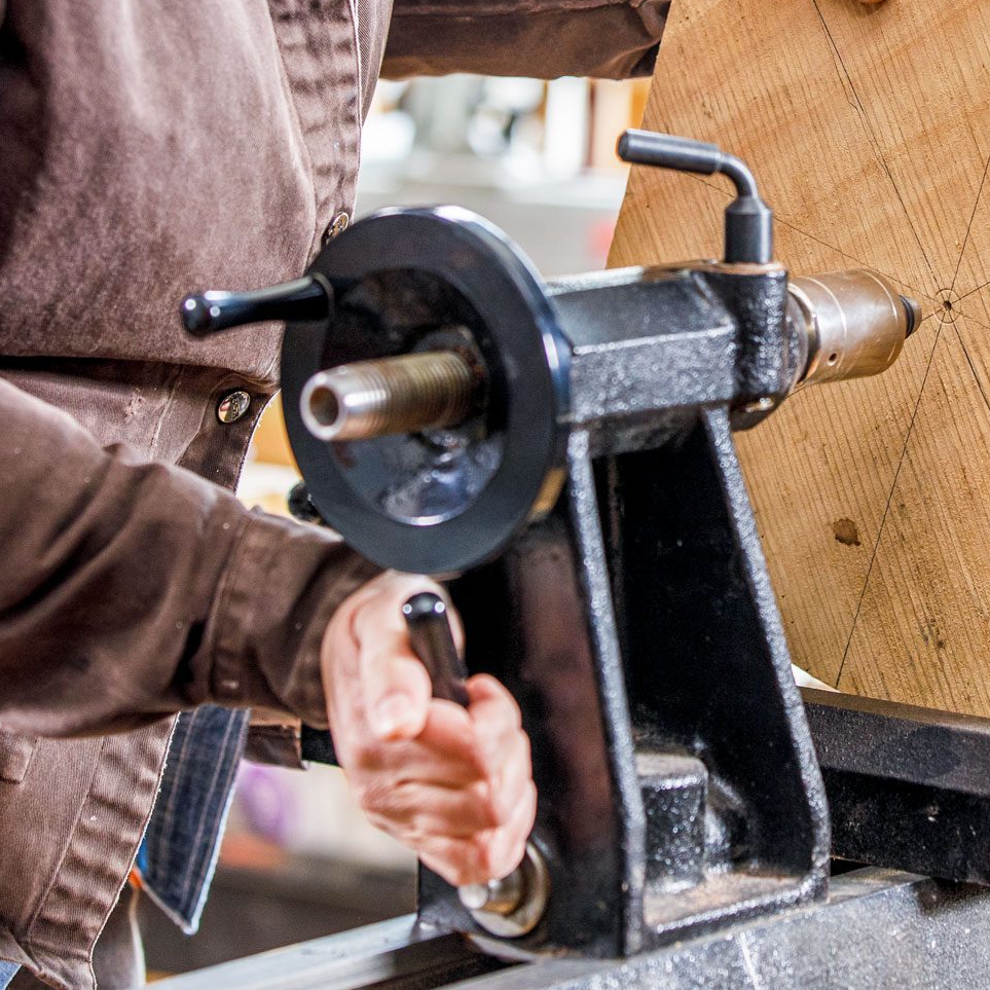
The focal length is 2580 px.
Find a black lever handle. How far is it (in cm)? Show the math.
Position in the image: (710, 160)
Endpoints: (628, 130), (774, 245)
Size in the image = √((774 - 628)² + (245 - 130)²) = 186 px
Real size ≈ 8.0 cm
Distance = focal length · real size / size in the image = 2580 · 8.0 / 186 = 111.0 cm
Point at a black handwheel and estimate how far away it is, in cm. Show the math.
Position in the image: (451, 463)
Endpoints: (427, 212), (443, 570)
Size in the image = √((443 - 427)² + (570 - 212)²) = 358 px
Real size ≈ 14.4 cm
Distance = focal length · real size / size in the image = 2580 · 14.4 / 358 = 103.8 cm
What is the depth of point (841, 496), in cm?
134.7
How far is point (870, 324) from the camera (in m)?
1.225
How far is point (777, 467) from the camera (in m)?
1.384
